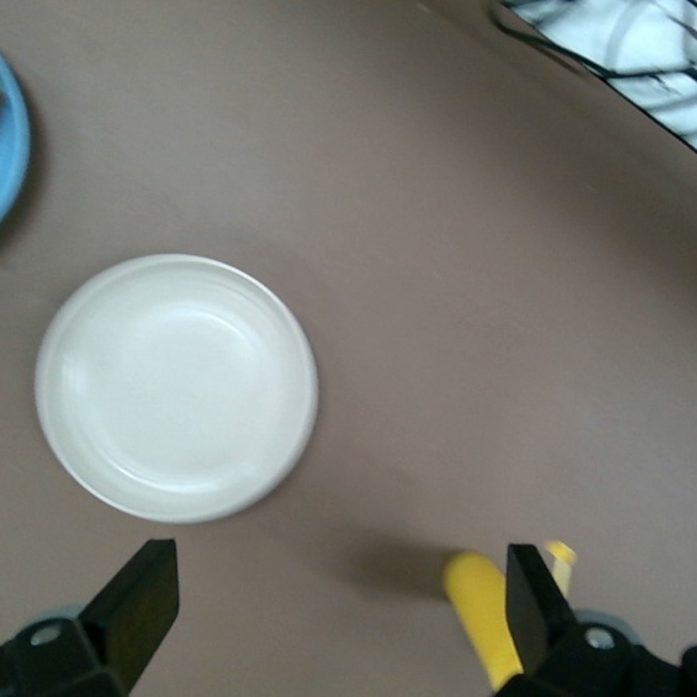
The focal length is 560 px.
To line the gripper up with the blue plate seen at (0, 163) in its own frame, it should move 269 mm to the left and 168 mm up.
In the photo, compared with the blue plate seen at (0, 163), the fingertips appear lower.
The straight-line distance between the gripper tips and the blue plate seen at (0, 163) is 417 mm.
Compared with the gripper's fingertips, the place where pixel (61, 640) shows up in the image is lower.
